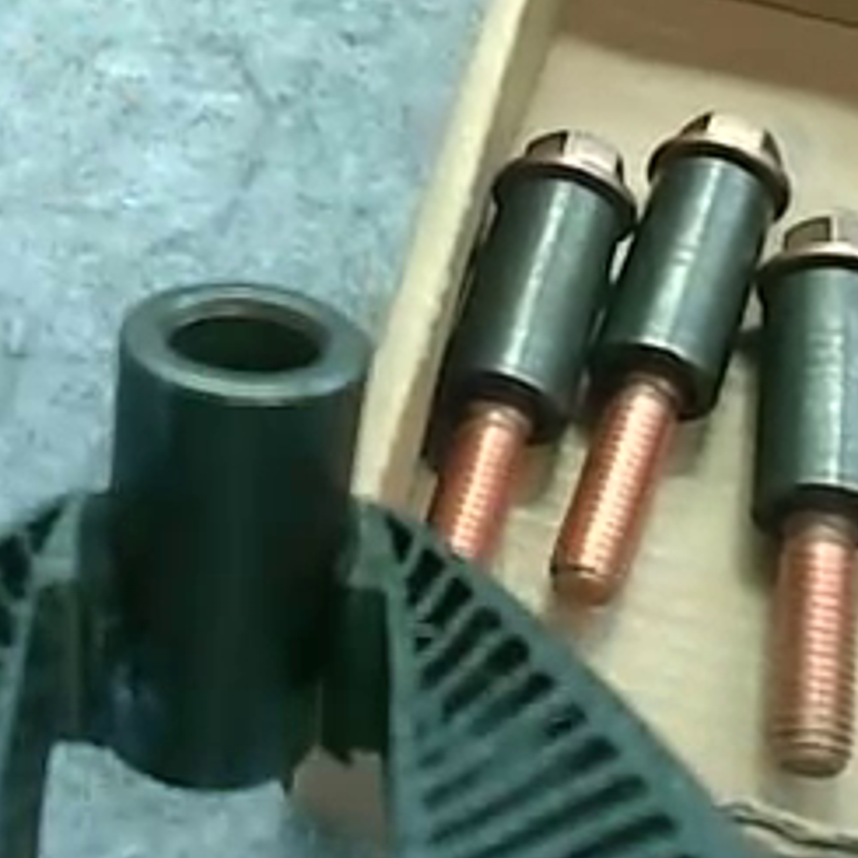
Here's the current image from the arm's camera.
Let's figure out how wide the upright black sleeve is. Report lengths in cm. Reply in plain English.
I'd put it at 1.7 cm.
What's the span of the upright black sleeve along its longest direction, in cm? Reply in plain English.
About 3.8 cm.
